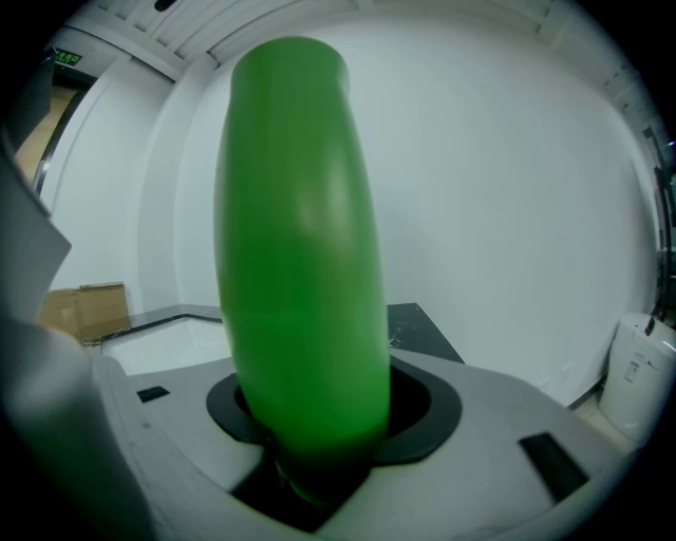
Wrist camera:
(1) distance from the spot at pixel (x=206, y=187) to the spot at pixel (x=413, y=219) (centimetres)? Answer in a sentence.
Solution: The spot at pixel (x=413, y=219) lies at a distance from the spot at pixel (x=206, y=187) of about 76.6 centimeters.
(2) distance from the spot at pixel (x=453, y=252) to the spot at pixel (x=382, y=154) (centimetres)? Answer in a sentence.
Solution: The spot at pixel (x=382, y=154) lies at a distance from the spot at pixel (x=453, y=252) of about 30.1 centimeters.
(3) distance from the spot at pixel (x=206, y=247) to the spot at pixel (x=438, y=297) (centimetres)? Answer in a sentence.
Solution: The spot at pixel (x=438, y=297) lies at a distance from the spot at pixel (x=206, y=247) of about 78.3 centimeters.
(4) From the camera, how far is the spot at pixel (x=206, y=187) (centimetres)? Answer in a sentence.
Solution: From the lens, the spot at pixel (x=206, y=187) is about 51.0 centimeters away.
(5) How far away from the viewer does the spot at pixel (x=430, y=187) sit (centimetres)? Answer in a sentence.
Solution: The spot at pixel (x=430, y=187) appears at a camera distance of 33.1 centimeters.
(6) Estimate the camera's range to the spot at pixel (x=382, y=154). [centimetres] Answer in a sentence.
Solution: Along the camera's viewing axis, the spot at pixel (x=382, y=154) is 35.4 centimeters out.
